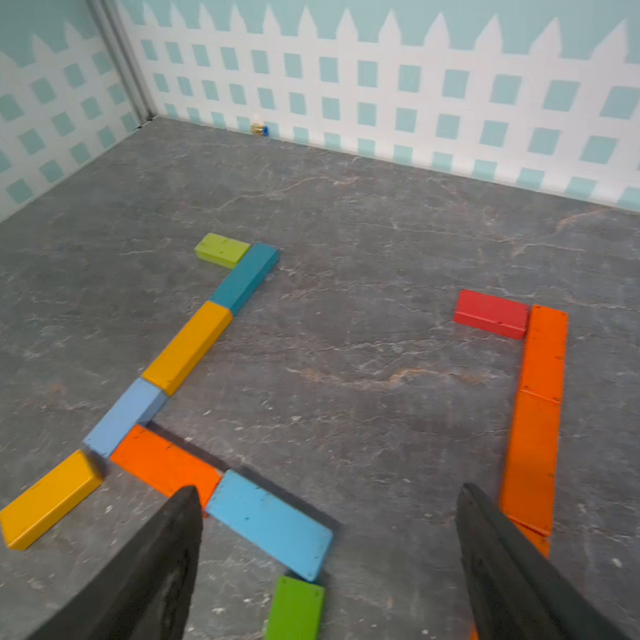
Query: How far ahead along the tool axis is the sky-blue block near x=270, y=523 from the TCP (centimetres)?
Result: 9.3 centimetres
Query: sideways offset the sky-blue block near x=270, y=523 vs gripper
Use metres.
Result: 0.042 metres to the left
